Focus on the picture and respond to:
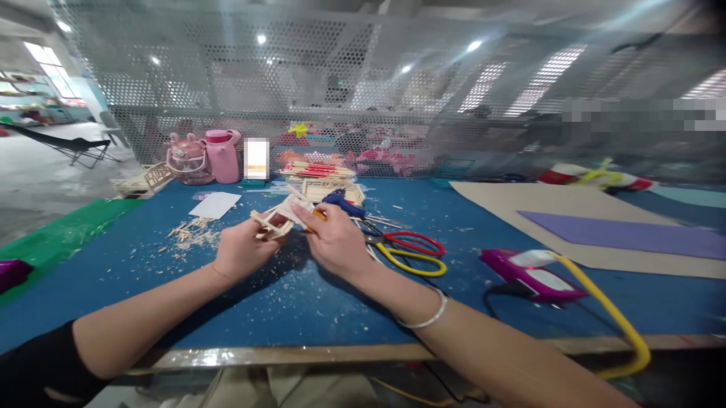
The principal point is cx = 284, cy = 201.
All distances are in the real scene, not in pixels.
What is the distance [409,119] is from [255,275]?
2.235 feet

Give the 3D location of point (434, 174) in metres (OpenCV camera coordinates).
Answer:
(0.561, -0.134, 0.674)

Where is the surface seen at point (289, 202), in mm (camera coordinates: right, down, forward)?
(7, 2, 265)

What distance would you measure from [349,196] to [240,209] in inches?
12.07

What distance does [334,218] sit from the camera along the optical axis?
24.4 cm

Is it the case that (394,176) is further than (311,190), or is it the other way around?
(394,176)

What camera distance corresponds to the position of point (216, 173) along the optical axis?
568 millimetres

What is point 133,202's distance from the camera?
491 millimetres

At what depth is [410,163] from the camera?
70.8 cm

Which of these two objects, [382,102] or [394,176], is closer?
[382,102]

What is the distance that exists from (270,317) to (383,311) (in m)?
0.151

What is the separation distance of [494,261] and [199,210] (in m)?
0.597

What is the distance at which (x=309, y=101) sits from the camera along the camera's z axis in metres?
0.505

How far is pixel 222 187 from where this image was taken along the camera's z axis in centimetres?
57.3

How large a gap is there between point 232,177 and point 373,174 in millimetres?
503

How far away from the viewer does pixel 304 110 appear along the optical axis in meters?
0.521

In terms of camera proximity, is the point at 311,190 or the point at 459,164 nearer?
the point at 311,190

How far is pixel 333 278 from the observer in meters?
0.282

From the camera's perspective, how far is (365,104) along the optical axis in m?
0.501

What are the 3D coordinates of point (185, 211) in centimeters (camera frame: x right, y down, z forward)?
(-24.2, 3.2, 43.9)

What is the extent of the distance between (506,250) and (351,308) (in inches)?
12.70
